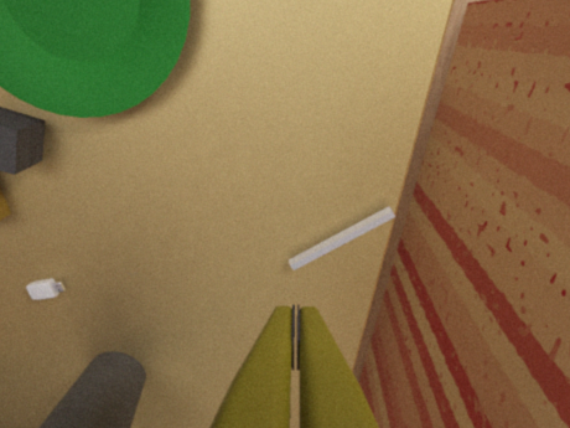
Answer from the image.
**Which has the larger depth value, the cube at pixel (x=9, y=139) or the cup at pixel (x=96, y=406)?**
the cup

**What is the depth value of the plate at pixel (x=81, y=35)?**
about 24.1cm

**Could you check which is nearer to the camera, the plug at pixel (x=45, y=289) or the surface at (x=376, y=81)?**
the surface at (x=376, y=81)

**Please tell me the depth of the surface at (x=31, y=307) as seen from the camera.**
about 33.1cm

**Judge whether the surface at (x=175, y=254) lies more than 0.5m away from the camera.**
no

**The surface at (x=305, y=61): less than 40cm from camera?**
yes

